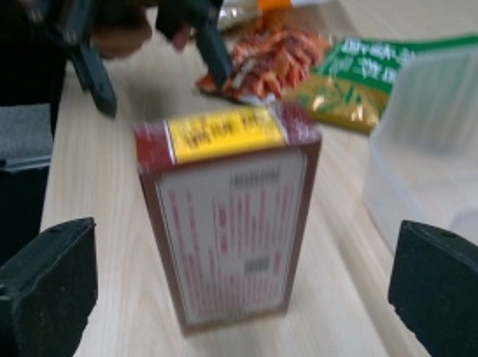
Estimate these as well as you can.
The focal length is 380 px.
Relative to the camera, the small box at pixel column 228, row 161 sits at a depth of 12 cm.
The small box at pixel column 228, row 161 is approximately 6 cm in width.
